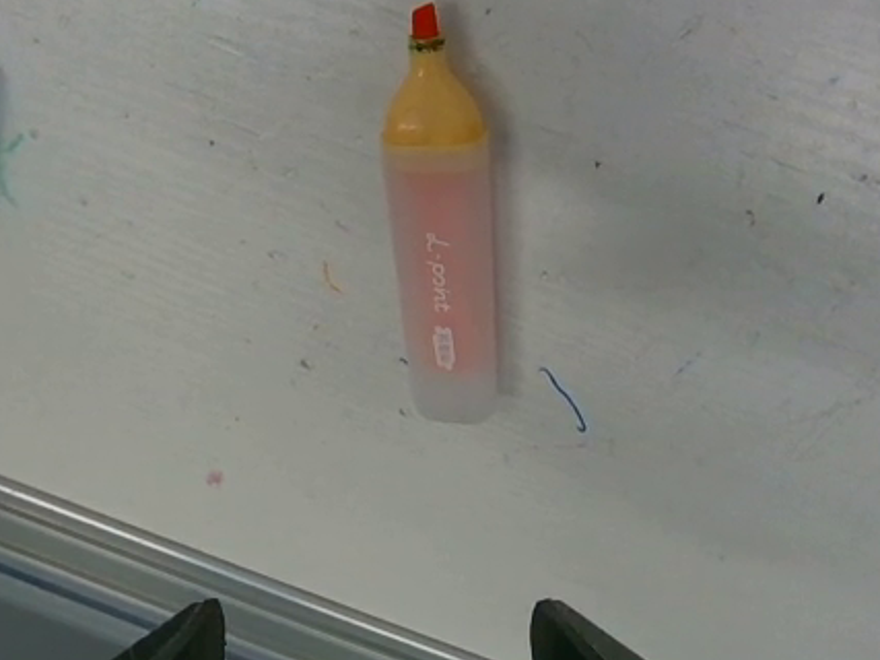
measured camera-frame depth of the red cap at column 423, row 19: 159 millimeters.
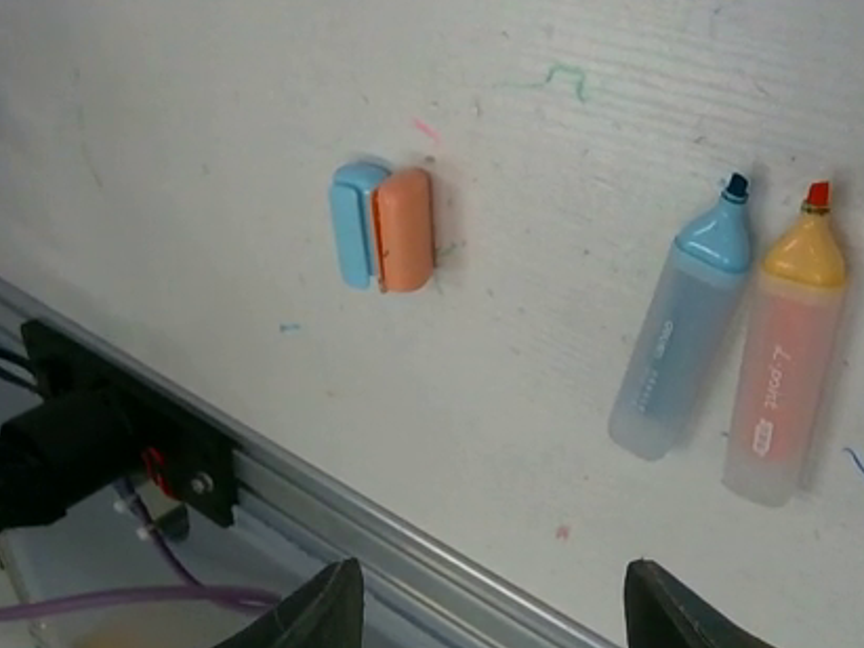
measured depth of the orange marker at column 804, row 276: 221 millimeters.
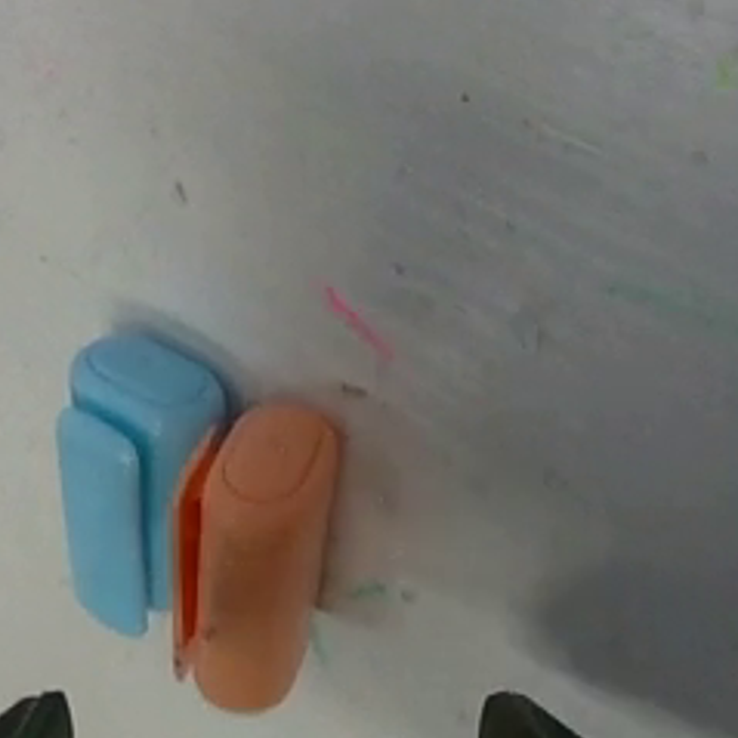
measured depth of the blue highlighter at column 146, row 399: 162 millimeters.
